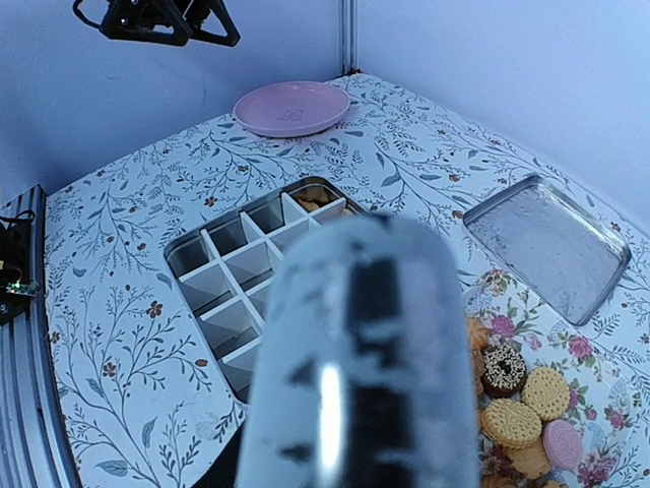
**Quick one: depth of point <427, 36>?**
about 56.0 centimeters

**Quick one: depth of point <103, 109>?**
about 50.1 centimeters

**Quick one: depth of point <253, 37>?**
about 59.6 centimeters

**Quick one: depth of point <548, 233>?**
about 36.3 centimeters

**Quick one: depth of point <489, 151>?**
about 48.8 centimeters

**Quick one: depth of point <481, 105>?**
about 54.4 centimeters

